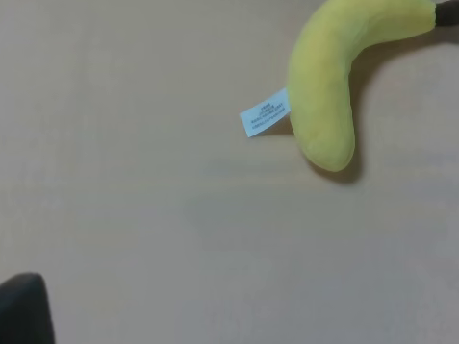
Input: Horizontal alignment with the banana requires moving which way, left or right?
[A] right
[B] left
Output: [A]
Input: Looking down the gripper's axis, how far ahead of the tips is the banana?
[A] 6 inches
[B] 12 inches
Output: [B]
